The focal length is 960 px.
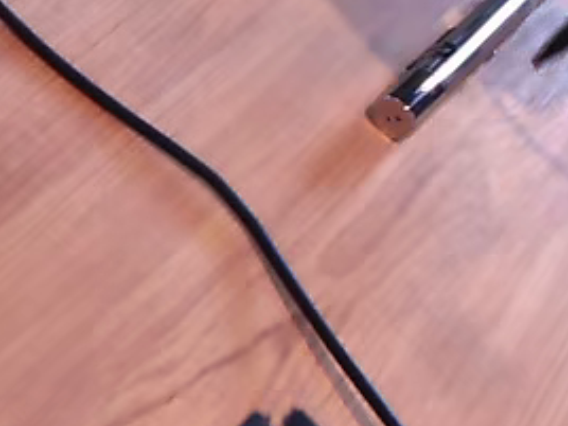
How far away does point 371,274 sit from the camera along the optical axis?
297 mm

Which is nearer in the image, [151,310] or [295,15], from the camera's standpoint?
[151,310]

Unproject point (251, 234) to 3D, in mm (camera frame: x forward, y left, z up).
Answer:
(290, 10, -6)

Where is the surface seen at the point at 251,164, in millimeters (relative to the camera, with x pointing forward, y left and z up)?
(306, 11, 16)

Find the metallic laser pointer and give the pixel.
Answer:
(460, 49)

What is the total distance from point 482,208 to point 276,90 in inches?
3.16

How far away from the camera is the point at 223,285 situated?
278 mm

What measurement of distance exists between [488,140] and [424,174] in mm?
33

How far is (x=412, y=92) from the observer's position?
12.75 inches

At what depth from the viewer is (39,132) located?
287 millimetres

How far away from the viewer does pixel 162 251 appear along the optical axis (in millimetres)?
278

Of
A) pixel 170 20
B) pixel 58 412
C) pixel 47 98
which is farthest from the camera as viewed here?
pixel 170 20

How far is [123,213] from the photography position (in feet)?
0.920

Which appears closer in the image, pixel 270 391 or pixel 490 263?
pixel 270 391

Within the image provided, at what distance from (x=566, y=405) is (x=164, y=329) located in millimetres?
126

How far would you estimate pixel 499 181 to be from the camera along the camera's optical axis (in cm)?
33.5

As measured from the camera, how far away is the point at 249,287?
280 mm

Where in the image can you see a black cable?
(85, 87)

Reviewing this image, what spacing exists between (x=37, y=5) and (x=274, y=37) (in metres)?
0.082
